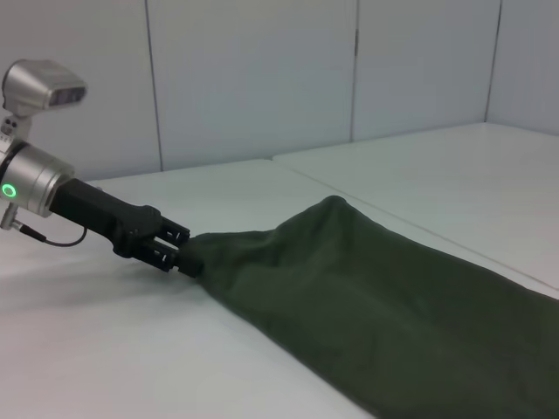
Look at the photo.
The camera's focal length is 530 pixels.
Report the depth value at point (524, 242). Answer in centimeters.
61.7 cm
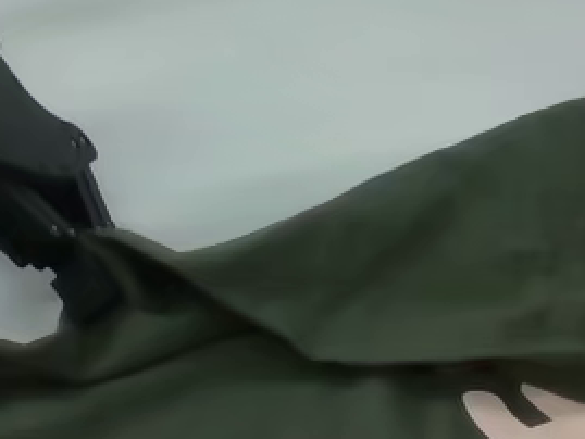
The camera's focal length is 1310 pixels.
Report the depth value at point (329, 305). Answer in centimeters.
46.8 cm
